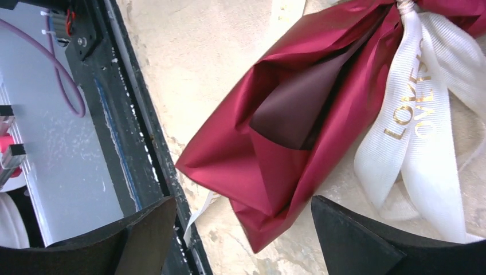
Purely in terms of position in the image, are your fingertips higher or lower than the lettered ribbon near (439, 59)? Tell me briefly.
The fingertips are lower in the image.

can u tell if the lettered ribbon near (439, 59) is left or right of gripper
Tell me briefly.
Right, as far as I can tell.

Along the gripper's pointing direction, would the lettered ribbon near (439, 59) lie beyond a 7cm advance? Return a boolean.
False

